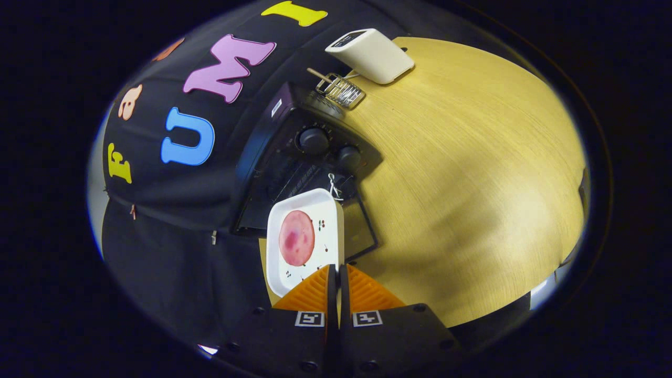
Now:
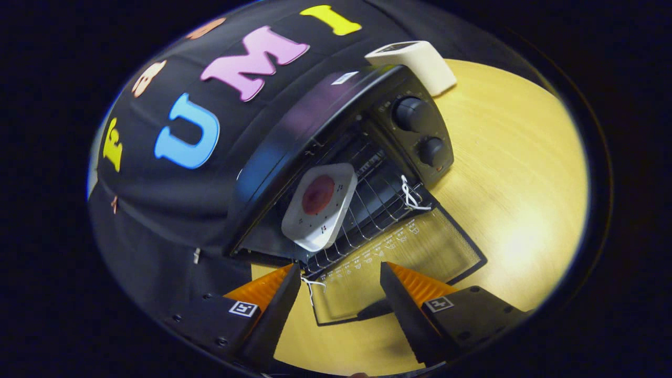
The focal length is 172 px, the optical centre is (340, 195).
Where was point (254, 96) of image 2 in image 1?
[236, 97]
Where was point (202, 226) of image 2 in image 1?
[214, 210]
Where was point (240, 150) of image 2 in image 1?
[235, 143]
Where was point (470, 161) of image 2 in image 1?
[400, 153]
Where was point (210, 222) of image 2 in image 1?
[221, 205]
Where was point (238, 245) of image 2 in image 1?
[238, 225]
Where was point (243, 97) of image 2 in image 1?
[227, 100]
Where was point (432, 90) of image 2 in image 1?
[382, 79]
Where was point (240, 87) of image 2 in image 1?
[222, 92]
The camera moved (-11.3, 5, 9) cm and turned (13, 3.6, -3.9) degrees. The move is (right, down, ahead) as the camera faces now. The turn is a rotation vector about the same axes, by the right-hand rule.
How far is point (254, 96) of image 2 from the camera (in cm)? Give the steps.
Match in image 1: (236, 97)
Lens distortion: too large to triangulate
Depth by eye ~ 48.3 cm
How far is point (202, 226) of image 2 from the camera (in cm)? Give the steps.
Match in image 1: (214, 210)
Lens distortion: too large to triangulate
Depth by eye ~ 70.5 cm
